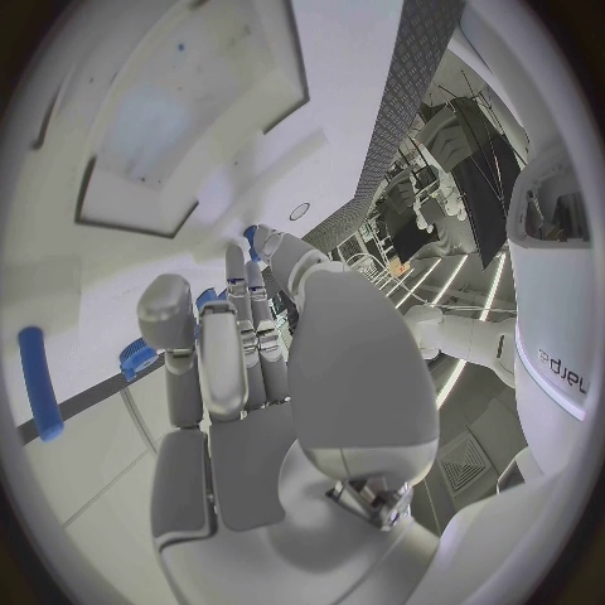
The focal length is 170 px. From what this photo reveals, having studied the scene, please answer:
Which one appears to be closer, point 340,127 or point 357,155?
point 340,127

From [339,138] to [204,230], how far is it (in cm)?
9.8

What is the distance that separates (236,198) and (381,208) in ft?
9.36

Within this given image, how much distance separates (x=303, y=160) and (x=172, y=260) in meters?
0.10

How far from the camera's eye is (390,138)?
0.13 metres

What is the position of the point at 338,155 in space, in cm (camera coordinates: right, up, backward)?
(3.1, 8.7, -10.8)

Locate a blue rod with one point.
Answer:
(40,382)

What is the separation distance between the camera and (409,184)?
1.59m

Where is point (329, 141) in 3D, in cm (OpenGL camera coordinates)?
(2.0, 8.0, -8.8)

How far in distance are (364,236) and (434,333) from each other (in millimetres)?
2978

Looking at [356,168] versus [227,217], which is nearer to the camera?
[227,217]

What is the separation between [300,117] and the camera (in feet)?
0.20

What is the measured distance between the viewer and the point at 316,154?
93 millimetres

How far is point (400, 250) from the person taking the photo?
240.4 cm

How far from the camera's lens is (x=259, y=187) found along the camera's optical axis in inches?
3.51

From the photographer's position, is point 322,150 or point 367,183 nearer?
point 322,150

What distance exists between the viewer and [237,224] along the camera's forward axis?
10.9 centimetres

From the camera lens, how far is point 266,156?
2.83 inches
